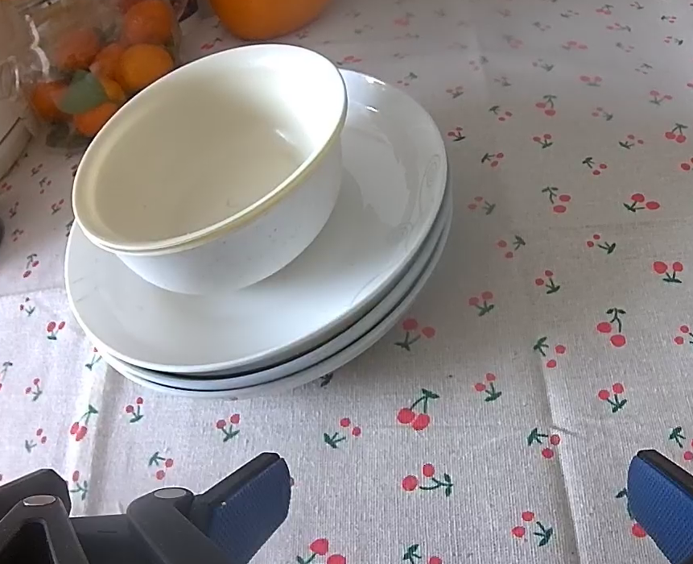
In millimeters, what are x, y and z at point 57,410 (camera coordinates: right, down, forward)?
(-139, 57, 257)

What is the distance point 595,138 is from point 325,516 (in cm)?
23.2

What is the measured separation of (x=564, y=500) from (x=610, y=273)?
0.103 m

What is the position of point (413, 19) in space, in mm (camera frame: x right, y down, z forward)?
(42, -191, 409)

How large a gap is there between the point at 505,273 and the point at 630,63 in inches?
7.69

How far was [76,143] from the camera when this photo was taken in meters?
0.391

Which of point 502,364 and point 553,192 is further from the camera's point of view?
point 553,192

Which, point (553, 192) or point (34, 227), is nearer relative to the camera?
point (553, 192)

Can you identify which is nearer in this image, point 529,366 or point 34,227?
point 529,366

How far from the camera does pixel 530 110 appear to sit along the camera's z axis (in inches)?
12.49

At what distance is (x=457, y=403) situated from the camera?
21.8 cm

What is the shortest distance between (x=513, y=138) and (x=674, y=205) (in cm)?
9.3

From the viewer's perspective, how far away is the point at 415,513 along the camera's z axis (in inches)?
7.68

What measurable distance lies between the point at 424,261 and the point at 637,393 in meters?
0.094

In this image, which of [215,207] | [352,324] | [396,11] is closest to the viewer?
[352,324]

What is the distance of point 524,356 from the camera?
22.3cm

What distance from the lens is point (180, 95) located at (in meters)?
0.257

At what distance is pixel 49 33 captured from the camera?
1.119 ft

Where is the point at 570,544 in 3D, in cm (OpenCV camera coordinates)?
(7.1, 8.7, 17.5)

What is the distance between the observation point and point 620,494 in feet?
0.593

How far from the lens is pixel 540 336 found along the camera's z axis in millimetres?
227

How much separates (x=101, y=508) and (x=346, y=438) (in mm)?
108

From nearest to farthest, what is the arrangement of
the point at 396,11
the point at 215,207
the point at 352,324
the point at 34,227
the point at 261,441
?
the point at 352,324, the point at 261,441, the point at 215,207, the point at 34,227, the point at 396,11
